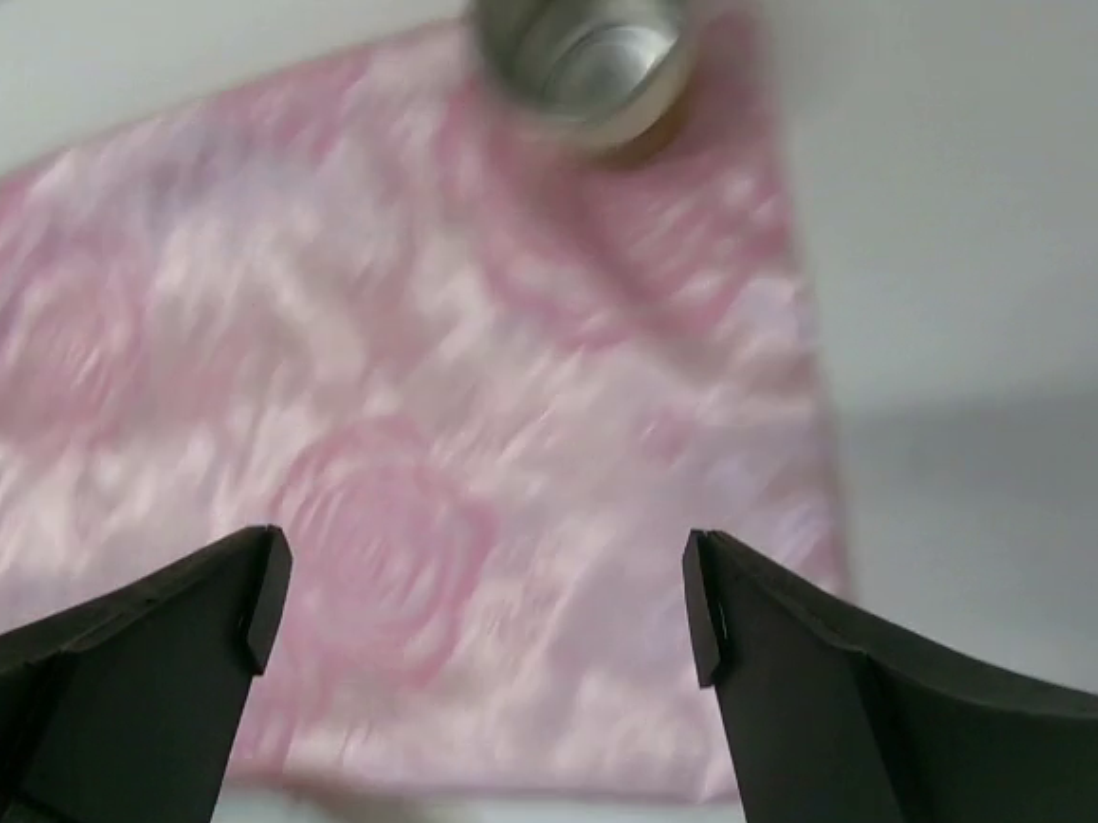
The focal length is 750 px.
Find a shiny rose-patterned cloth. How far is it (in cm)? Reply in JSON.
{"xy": [319, 304], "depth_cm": 37.4}
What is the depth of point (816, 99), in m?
0.293
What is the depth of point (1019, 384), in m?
0.276
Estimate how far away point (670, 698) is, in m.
0.328
